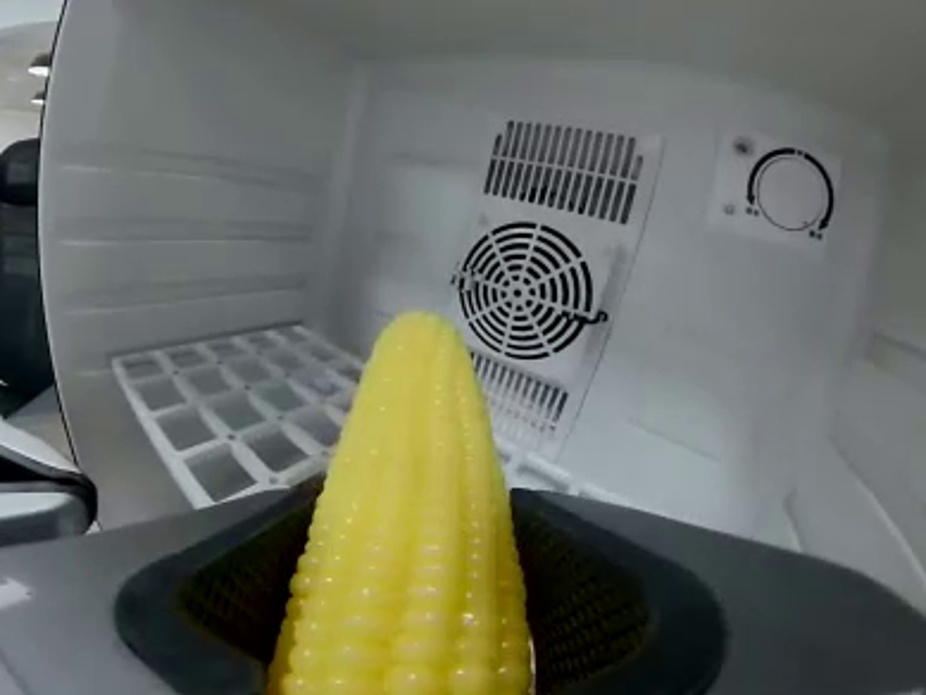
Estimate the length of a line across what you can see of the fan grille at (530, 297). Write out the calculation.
Actual size ≈ 9.0 cm
Endpoints: (483, 235), (566, 345)
Apparent size = √((566 - 483)² + (345 - 235)²) = 138 px
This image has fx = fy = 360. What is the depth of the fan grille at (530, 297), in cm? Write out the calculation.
Distance from the camera = focal length × actual size / apparent size = 360 × 9.0 / 138 = 23.5 cm
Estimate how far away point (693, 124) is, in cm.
15.9
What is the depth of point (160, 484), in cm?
24.1
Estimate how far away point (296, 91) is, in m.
0.234
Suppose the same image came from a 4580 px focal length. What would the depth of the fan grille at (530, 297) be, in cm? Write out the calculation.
Distance from the camera = focal length × actual size / apparent size = 4580 × 9.0 / 138 = 298.7 cm
